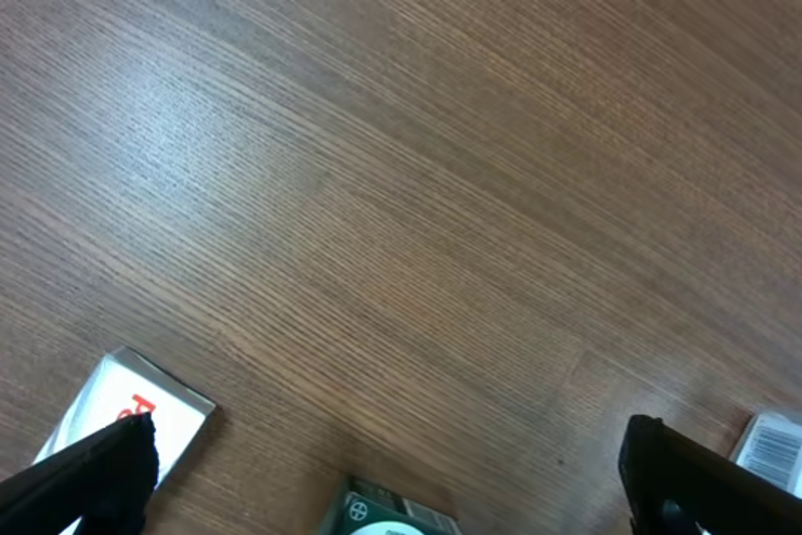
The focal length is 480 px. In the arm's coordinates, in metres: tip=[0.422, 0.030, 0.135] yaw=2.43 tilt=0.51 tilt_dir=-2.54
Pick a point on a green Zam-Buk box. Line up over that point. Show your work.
Green Zam-Buk box: pixel (369, 511)
Where the gripper would land: (347, 347)
Error right in the image: about 0.010 m
Error up in the image: about -0.069 m
Image right, in the arm's axes = (cos(yaw), sin(yaw)) = (cos(2.43), sin(2.43)) = (-0.757, 0.653)
Image up, in the arm's axes = (-sin(yaw), cos(yaw)) = (-0.653, -0.757)
Move = error right * image right + error up * image up = 0.010 * (-0.757, 0.653) + (-0.069) * (-0.653, -0.757) = (0.037, 0.059) m
Goal = tip + move = (0.422, 0.030) + (0.037, 0.059) = (0.459, 0.089) m
Distance to move = sqrt(0.037^2 + 0.059^2) = 0.070 m
Lined up already (within 0.02 m)? 0.070 >= 0.02, so no
